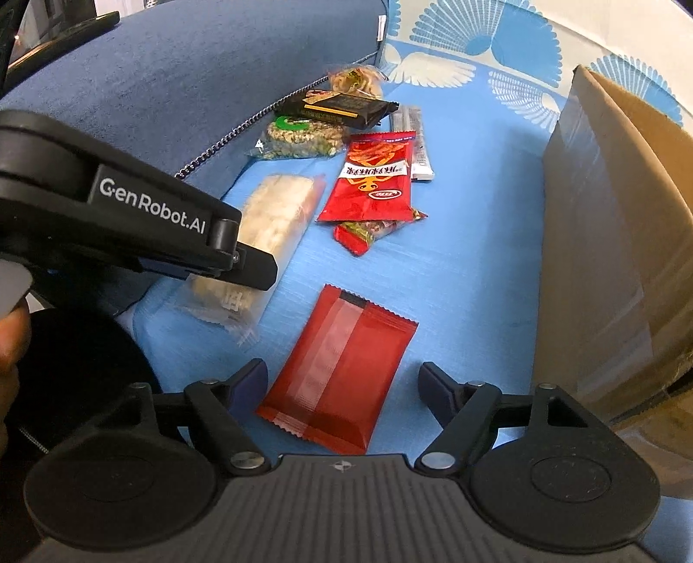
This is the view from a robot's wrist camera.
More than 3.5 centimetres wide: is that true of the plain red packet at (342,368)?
yes
